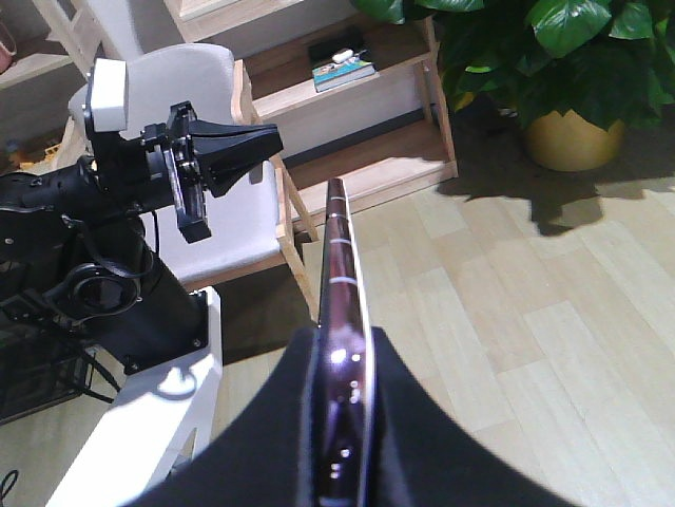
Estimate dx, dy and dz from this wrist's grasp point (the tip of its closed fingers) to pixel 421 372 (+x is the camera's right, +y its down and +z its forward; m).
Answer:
(0.212, 0.312, 1.208)

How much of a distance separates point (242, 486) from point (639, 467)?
1234mm

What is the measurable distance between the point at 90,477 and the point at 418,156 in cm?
152.8

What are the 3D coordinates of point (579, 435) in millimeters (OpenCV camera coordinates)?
(514, 421, 1119)

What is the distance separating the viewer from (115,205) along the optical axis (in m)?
0.425

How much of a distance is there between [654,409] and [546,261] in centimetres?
46.7

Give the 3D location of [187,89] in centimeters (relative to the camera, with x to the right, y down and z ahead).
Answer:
(-39.0, -38.5, 135.3)

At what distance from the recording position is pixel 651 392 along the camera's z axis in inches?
44.80

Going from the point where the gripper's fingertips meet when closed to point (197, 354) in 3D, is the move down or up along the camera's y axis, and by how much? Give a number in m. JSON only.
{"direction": "down", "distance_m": 0.092}

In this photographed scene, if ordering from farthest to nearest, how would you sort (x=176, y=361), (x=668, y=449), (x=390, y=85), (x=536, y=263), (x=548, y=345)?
(x=390, y=85) > (x=536, y=263) > (x=548, y=345) > (x=668, y=449) > (x=176, y=361)

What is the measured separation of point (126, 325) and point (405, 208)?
4.583ft

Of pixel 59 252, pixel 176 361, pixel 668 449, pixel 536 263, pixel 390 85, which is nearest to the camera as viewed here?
pixel 59 252

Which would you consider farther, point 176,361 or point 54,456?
point 54,456

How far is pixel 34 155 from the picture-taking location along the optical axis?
5.231ft

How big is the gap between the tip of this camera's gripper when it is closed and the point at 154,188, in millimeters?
347

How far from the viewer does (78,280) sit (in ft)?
1.353

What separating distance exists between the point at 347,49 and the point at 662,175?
1007 mm

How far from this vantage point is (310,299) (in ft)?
4.479

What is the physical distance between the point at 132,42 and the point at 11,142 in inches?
18.85

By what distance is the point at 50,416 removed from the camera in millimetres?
1583

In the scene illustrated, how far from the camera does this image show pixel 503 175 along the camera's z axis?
175.2cm

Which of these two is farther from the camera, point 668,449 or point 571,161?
point 571,161

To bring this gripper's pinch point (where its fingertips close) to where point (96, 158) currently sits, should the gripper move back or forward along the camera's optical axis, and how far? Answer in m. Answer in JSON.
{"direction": "forward", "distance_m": 0.292}

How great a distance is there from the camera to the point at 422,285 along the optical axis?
4.997 feet

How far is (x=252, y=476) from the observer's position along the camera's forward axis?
62 millimetres

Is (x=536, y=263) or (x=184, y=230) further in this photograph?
(x=536, y=263)

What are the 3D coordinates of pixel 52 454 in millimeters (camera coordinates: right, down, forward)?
(-806, 612, 1480)
